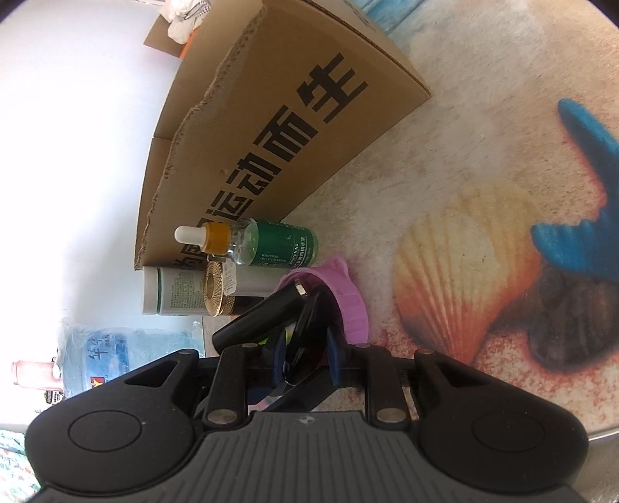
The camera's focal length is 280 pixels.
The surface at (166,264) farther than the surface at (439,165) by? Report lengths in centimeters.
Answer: 13.1 cm.
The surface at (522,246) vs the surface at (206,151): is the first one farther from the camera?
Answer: No.
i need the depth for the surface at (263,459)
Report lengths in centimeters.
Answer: 4.3 cm.
